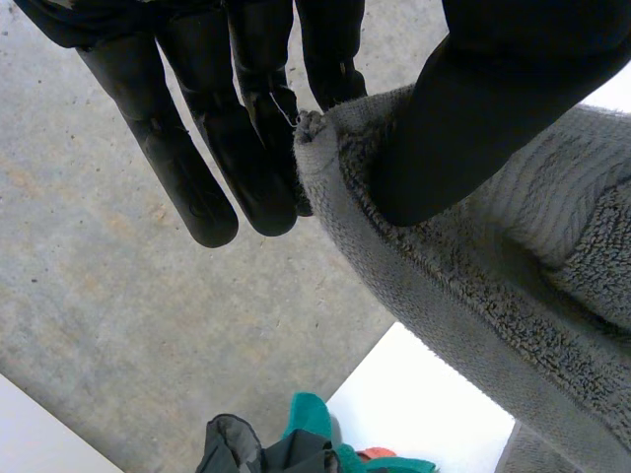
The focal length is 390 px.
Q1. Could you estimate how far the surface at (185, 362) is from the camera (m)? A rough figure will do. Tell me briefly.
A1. About 0.61 metres from the camera.

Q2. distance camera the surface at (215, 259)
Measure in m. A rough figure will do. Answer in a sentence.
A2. The camera is 0.62 metres from the surface at (215, 259).

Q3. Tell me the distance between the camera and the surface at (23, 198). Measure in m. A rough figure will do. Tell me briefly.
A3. 0.57 metres from the camera.

